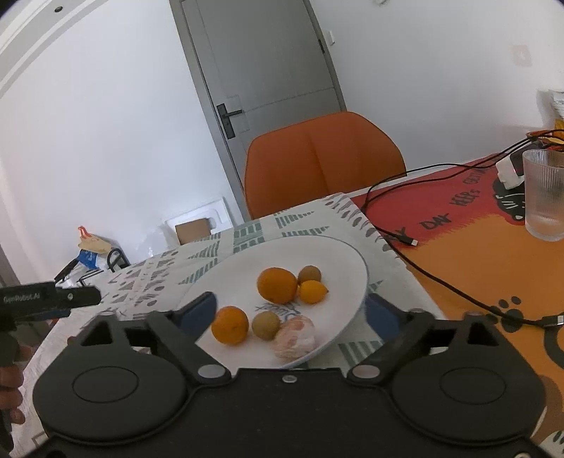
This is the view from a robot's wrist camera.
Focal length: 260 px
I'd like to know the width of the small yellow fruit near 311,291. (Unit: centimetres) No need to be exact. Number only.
3
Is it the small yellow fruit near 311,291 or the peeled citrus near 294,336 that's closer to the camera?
peeled citrus
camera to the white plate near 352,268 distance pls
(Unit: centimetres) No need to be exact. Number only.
25
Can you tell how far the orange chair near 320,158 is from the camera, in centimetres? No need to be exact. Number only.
78
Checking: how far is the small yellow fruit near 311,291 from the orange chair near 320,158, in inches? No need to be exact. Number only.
24
